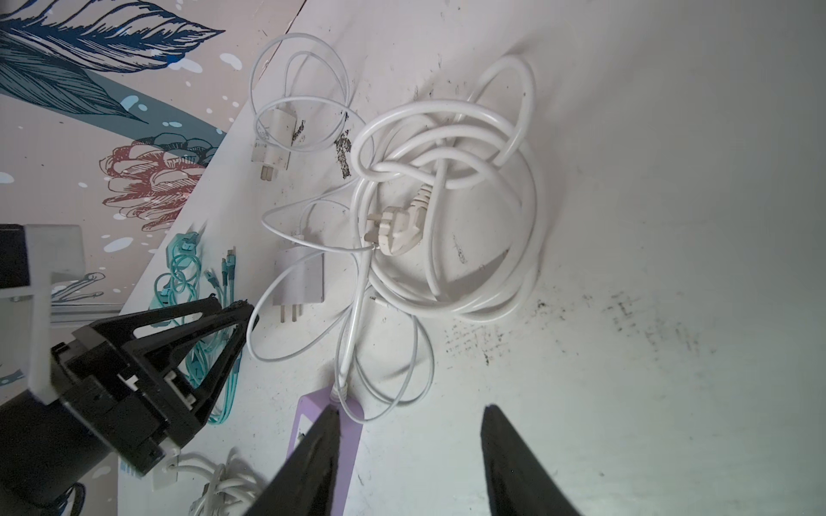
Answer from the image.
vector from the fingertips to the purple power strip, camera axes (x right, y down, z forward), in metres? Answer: [-0.077, 0.062, 0.138]
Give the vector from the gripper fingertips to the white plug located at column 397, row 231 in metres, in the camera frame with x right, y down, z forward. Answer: [-0.009, -0.065, 0.113]
